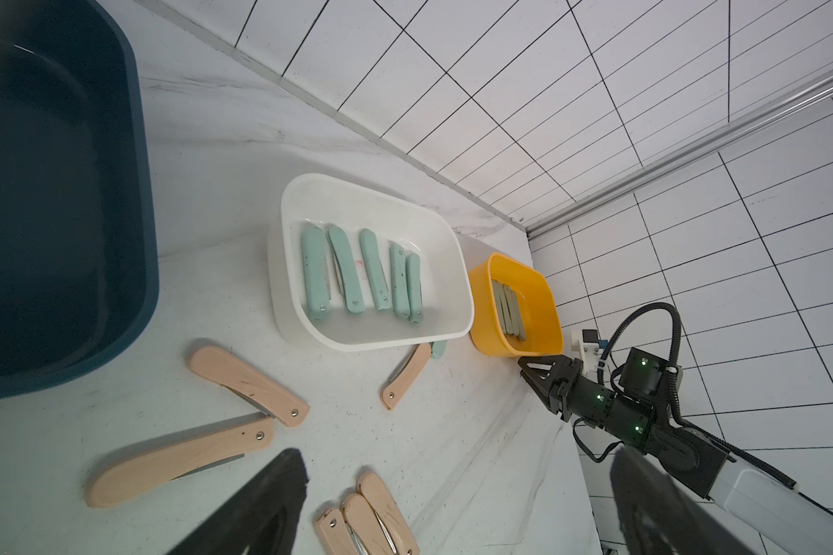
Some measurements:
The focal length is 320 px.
- To aim the TCP right at the dark blue box @ x=140, y=194, is that up or down in the image?
[A] up
[B] down
- A
- left/right distance from the fingertips to the dark blue box @ x=140, y=194
[A] right: 19.0 centimeters
[B] left: 19.0 centimeters
- B
- How much left-right adjustment before the fingers are lined up with the white box @ x=375, y=344?
[A] right: 6.9 centimeters
[B] left: 6.9 centimeters
- B
- How far is the white box @ x=375, y=344 beyond where the jaws currently end, along the gripper axis?
[A] 8.0 centimeters
[B] 3.7 centimeters
[C] 17.4 centimeters
- C
- With 18 centimeters more along my pointing direction, would I still be short of the dark blue box @ x=140, y=194?
[A] No
[B] Yes
- A
